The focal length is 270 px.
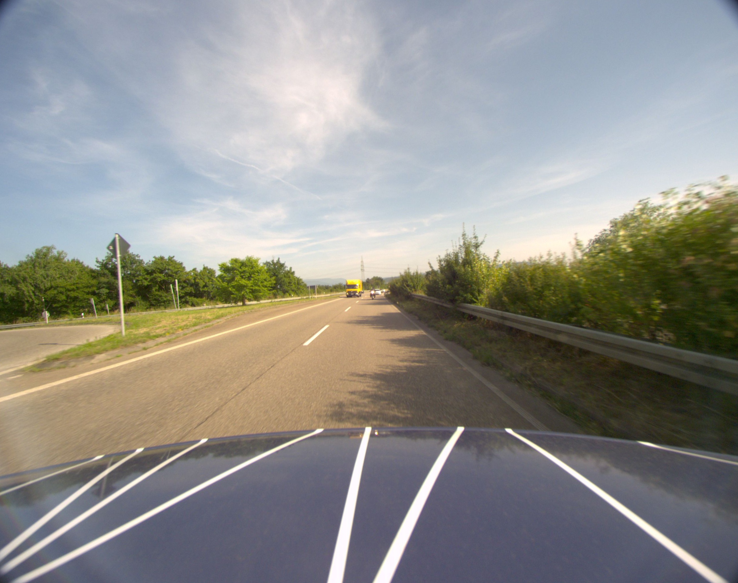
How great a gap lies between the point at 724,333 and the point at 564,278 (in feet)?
11.8

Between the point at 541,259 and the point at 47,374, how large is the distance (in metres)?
11.2

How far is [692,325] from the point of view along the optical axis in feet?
9.61

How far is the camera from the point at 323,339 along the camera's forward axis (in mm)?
9196

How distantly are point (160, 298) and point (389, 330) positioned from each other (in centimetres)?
4077

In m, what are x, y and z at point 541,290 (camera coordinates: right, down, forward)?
(3.65, -0.02, 5.77)

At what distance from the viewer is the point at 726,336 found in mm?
2328

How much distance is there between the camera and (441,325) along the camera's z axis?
1016 cm

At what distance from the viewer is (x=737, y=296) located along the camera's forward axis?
2161 mm

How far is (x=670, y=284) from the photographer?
3.01 meters

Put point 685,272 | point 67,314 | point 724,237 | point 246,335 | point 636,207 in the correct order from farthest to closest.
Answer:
point 67,314
point 636,207
point 246,335
point 685,272
point 724,237

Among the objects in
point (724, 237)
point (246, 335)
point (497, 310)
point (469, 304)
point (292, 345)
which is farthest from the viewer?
point (246, 335)

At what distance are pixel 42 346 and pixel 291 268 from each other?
164ft

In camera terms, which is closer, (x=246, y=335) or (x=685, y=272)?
(x=685, y=272)

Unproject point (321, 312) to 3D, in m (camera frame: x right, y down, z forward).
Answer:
(-3.48, 1.50, 19.74)

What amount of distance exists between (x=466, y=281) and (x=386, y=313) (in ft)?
28.4

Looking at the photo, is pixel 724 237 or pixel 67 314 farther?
pixel 67 314

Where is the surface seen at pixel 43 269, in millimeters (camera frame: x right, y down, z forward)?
(-40401, -2735, 33856)

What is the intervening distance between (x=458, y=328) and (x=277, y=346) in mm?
5805

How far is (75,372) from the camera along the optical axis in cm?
596

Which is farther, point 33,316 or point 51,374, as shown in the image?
point 33,316

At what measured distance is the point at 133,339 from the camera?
9.11 meters

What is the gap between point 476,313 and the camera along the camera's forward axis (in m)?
8.00
